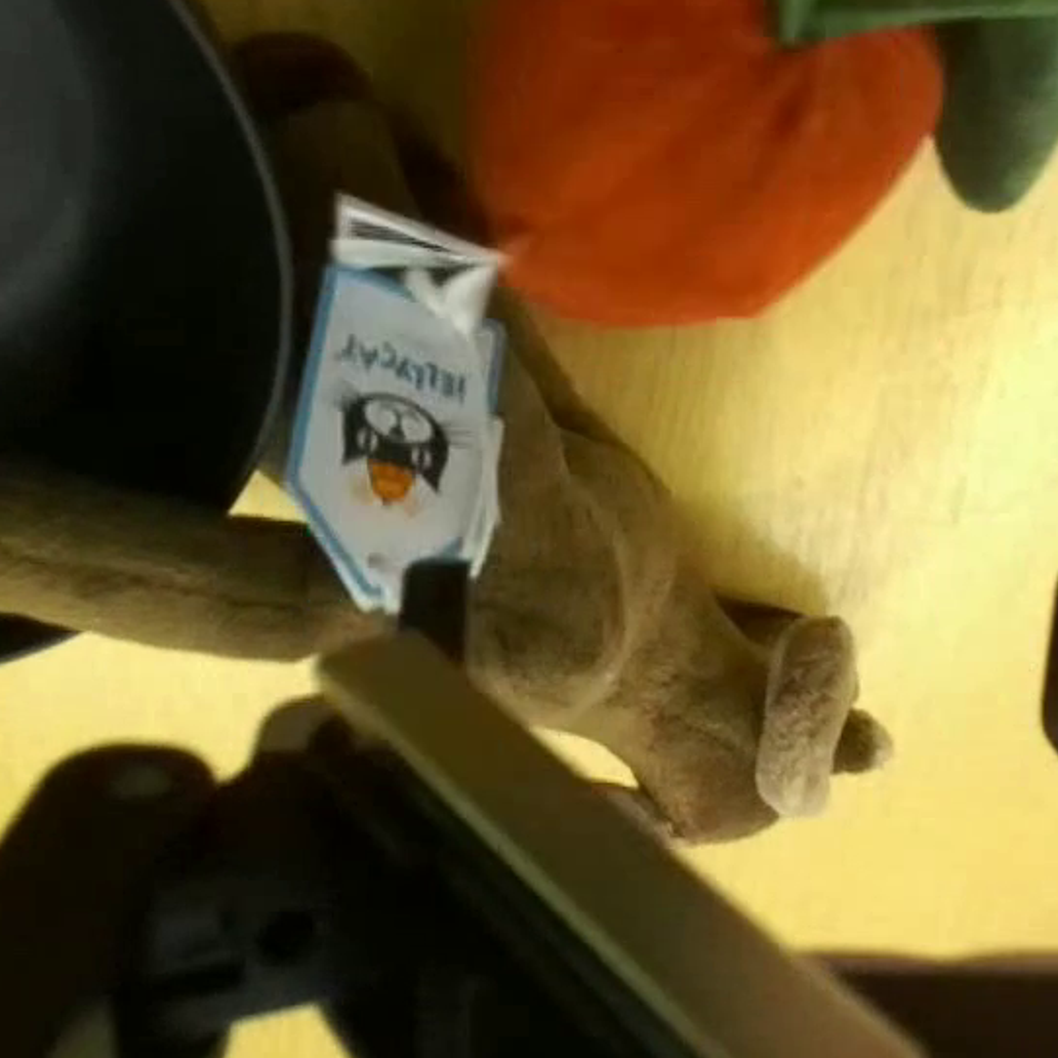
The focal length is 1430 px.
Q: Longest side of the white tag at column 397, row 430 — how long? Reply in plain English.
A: It's 0.061 metres long.
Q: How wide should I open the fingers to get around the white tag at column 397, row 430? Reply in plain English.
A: It's about 0.032 metres across.
